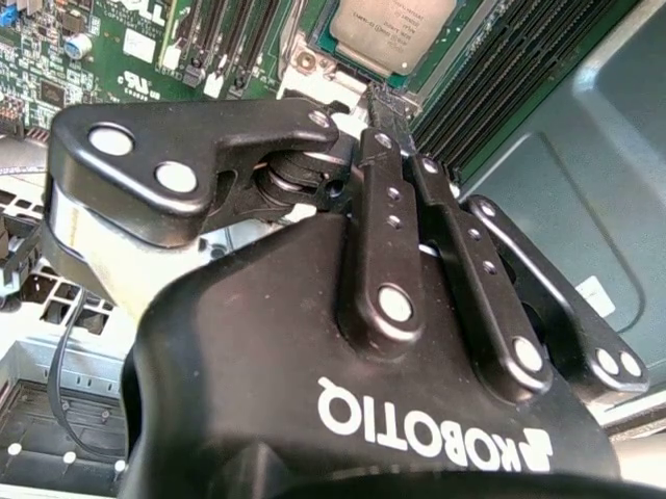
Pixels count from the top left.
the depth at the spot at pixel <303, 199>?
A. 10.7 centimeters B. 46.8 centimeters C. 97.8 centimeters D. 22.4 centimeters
A
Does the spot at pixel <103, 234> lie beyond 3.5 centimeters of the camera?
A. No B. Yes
B
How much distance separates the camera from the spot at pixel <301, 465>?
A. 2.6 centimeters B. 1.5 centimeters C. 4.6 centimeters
C
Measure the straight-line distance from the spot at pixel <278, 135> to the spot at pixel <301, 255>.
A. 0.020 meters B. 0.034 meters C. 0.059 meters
B
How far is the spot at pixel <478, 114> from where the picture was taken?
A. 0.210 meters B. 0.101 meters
A
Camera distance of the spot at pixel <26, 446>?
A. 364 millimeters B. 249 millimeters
B
